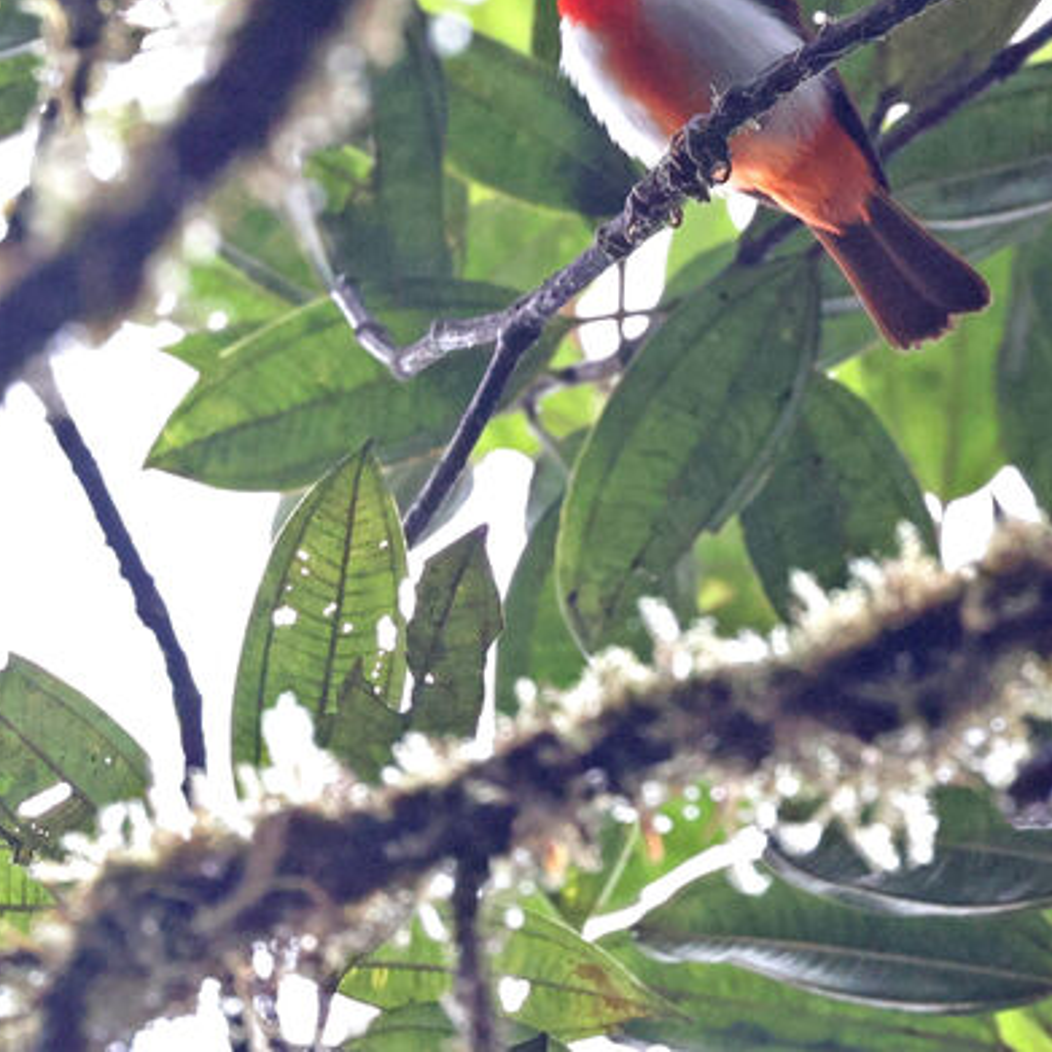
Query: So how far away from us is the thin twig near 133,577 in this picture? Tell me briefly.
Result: Looking through the camera, the thin twig near 133,577 is about 71.1 cm away.
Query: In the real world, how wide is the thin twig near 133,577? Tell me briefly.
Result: Side to side, the width of the thin twig near 133,577 is about 0.7 cm.
